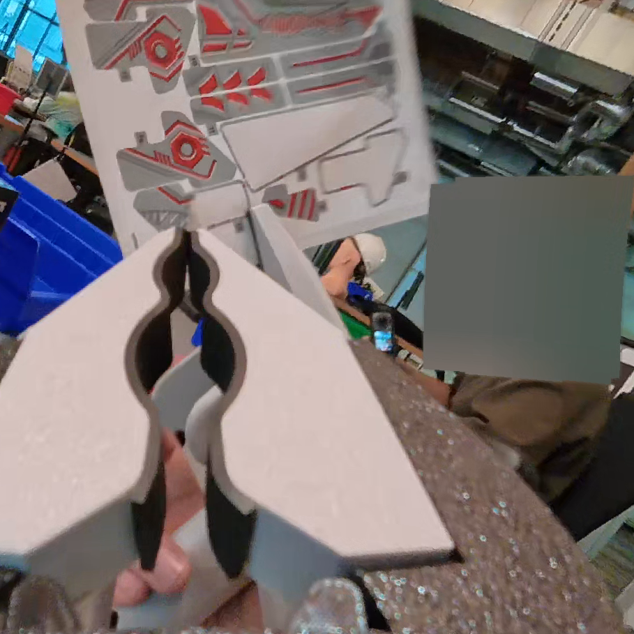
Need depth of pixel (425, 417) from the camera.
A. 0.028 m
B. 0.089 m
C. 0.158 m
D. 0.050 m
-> B
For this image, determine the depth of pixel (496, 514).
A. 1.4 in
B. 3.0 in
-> B
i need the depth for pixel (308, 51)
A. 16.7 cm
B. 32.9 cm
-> A
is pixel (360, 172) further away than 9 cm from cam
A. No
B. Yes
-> B
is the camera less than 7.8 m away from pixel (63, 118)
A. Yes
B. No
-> A
